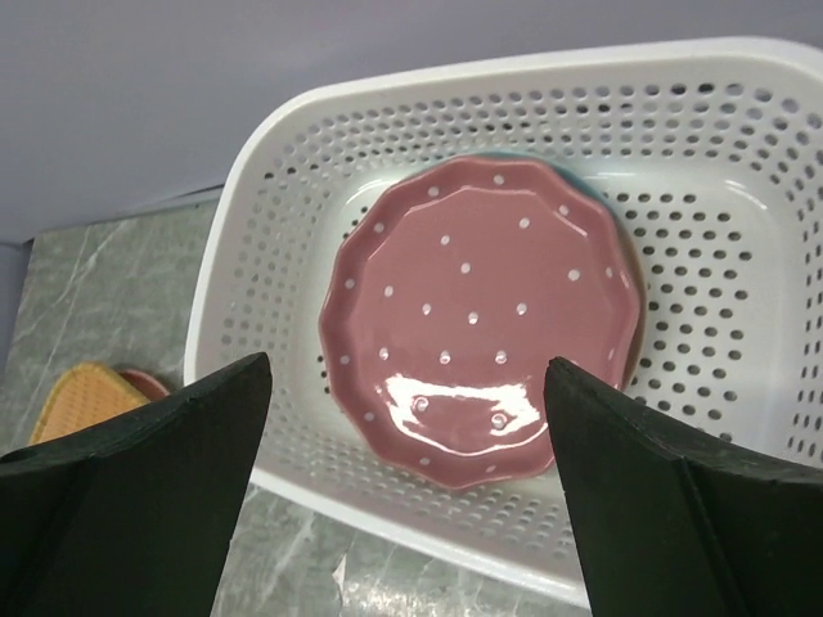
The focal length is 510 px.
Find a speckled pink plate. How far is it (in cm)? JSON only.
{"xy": [480, 301], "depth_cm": 30.5}
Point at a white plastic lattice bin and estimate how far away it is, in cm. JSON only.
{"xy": [515, 71], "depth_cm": 25.7}
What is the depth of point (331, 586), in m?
0.344
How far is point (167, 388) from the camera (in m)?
0.455
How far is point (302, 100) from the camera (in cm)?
32.1
